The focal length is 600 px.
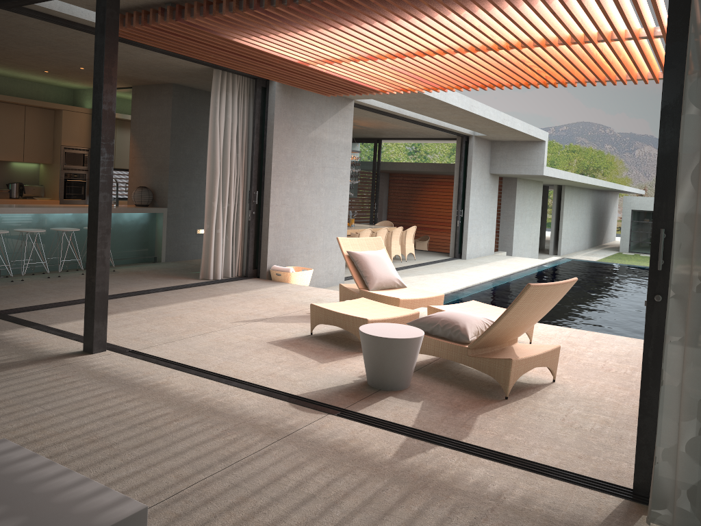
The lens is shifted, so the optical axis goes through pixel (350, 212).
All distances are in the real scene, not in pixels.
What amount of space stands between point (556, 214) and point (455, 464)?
24.4 meters

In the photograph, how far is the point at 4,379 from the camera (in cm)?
399

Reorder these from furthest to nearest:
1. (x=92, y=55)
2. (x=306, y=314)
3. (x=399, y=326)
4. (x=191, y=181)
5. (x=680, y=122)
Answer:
(x=191, y=181), (x=92, y=55), (x=306, y=314), (x=399, y=326), (x=680, y=122)

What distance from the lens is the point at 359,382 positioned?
4395mm

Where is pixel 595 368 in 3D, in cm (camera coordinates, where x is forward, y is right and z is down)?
(509, 206, 132)

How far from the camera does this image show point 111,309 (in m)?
6.37

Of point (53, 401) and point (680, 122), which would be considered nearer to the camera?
point (680, 122)

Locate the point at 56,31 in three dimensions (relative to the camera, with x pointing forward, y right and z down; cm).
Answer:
(672, -327, -201)

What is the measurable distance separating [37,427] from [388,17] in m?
3.72

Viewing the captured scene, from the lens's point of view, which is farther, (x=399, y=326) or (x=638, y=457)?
(x=399, y=326)

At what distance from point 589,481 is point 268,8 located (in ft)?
12.8

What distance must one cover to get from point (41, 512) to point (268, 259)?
6.92 metres

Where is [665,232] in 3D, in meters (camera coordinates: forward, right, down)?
(2.81, 1.46, 0.09)

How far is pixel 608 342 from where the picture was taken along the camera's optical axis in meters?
6.07

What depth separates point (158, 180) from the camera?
1011cm

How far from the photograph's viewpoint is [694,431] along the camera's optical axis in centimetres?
241

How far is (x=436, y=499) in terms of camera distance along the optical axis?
8.97 ft

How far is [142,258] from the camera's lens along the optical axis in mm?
9835

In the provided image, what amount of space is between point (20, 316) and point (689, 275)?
18.8 ft

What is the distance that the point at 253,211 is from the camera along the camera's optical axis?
8.86 m

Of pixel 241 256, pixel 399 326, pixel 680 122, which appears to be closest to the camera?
pixel 680 122

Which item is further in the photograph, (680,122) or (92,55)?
(92,55)

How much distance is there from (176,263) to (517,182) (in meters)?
12.8
